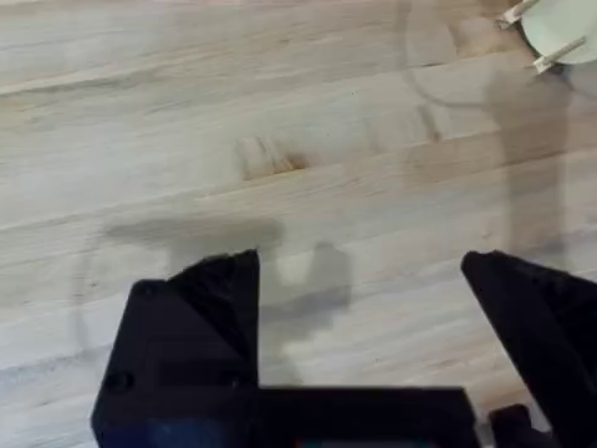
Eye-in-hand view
Question: Give me the difference in range between the point at [408, 21] and the pale wooden table at [51, 162], the first being farther. No need to be exact. Use a full sentence.
Answer: From the viewpoint, the point at [408, 21] is farther than the pale wooden table at [51, 162] by approximately 10 cm.

Question: Is the point at [174, 54] in excess of 30 cm from the lens?
Answer: Yes.

Question: i need the depth for the point at [352, 239]
No need to be exact. Use a full sentence.
Answer: The point at [352, 239] appears at a camera distance of 52 cm.

